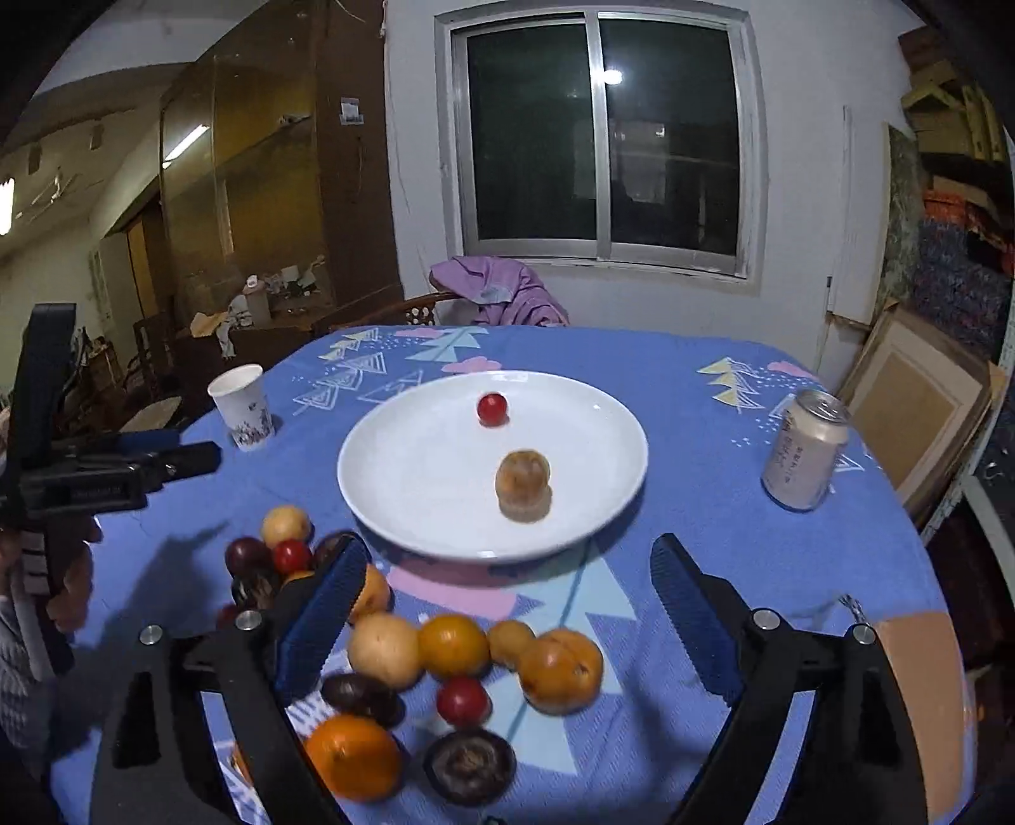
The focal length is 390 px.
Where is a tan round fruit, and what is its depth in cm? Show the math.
Pixel: (523, 480)
Edge pixels: (495, 489), (549, 484)
Apparent size = √((549 - 495)² + (489 - 484)²) = 54 px
True size ≈ 3.6 cm
Depth = focal length × true size / apparent size = 390 × 3.6 / 54 = 26.0 cm
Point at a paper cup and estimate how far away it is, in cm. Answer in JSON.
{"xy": [245, 405], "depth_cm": 35.7}
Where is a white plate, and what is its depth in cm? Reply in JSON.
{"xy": [406, 482], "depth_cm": 32.2}
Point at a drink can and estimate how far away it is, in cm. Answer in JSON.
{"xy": [804, 450], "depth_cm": 23.9}
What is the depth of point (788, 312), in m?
1.09
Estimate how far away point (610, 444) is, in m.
0.34
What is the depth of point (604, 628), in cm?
20.8
